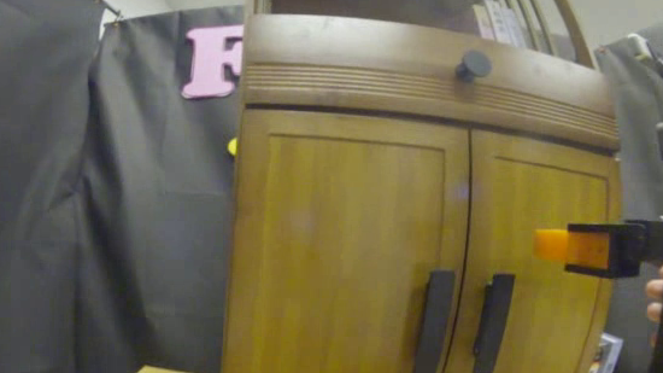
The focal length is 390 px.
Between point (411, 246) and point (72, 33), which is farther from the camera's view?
point (72, 33)

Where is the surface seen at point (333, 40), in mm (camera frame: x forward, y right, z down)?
(572, 16, -260)

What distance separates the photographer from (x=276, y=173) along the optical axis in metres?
0.535

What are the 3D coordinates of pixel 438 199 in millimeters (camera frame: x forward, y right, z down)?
(551, 157, 18)

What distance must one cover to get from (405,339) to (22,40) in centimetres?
145.6

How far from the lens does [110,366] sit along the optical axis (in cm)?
109.3

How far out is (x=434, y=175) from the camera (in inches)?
21.84

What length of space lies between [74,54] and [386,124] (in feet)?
4.479

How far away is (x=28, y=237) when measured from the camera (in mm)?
936

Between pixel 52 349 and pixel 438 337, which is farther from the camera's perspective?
pixel 52 349

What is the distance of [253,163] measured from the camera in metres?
0.533

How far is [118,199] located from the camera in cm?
123.0

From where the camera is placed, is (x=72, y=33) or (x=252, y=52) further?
(x=72, y=33)

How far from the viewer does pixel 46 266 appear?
1.001 m

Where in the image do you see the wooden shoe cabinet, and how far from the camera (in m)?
[416, 159], 0.556 m

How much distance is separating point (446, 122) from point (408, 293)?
28.9 cm

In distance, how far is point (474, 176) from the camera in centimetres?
55.2

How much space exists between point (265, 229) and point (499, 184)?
361 millimetres
